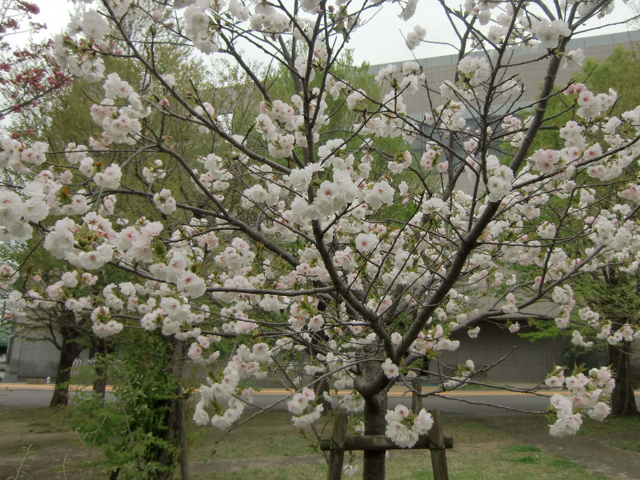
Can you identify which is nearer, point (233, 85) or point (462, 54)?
point (462, 54)

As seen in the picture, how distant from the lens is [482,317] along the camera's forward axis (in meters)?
3.47

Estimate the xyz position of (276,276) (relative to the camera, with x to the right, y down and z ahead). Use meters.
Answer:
(-0.46, 0.39, 5.24)

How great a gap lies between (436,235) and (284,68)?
320cm

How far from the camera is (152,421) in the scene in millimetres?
6146

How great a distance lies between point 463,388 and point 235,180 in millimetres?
3188

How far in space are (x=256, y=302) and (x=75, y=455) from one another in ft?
19.5

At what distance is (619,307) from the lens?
9203 mm

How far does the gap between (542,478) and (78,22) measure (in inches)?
301

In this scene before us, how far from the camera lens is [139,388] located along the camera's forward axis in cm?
555

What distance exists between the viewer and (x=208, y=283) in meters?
3.82

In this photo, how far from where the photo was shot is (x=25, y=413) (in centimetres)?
1402

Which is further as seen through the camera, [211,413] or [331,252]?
[211,413]

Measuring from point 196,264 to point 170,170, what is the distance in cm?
202

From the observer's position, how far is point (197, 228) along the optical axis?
339 centimetres

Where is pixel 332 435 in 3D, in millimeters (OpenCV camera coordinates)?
(84, 1290, 3248)

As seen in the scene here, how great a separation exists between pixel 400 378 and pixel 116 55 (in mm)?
2407

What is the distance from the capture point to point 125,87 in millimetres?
2785

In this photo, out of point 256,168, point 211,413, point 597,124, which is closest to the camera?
point 597,124

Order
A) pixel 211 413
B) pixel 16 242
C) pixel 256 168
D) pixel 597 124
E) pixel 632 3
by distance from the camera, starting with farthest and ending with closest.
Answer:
pixel 16 242 → pixel 632 3 → pixel 211 413 → pixel 256 168 → pixel 597 124

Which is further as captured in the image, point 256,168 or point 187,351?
point 187,351

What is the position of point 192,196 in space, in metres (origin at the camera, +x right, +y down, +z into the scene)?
(-2.12, -0.73, 8.20)

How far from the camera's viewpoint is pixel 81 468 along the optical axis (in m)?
3.99
